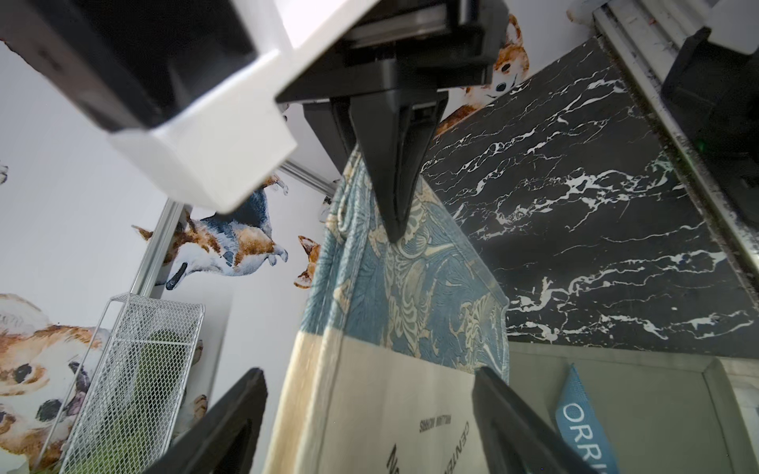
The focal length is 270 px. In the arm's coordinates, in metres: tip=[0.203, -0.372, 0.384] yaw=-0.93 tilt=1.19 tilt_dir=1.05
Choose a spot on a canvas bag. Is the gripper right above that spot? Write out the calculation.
Canvas bag: pixel (394, 320)
Going straight down, the gripper lands at: (582, 397)
Error right in the image ≈ -0.009 m
Error up in the image ≈ 0.026 m
Image right, in the arm's axes = (cos(yaw), sin(yaw)) = (cos(-0.93), sin(-0.93)) = (0.598, -0.802)
Image up, in the arm's axes = (-sin(yaw), cos(yaw)) = (0.802, 0.598)
Move = error right · image right + error up · image up = -0.009 · (0.598, -0.802) + 0.026 · (0.802, 0.598) = (0.015, 0.023) m
New position = tip + move = (0.203, -0.372) + (0.015, 0.023) = (0.218, -0.349) m
Length of the move = √(0.015² + 0.023²) = 0.027 m
Lined up (within 0.02 m)? 0.027 ≥ 0.02, so no
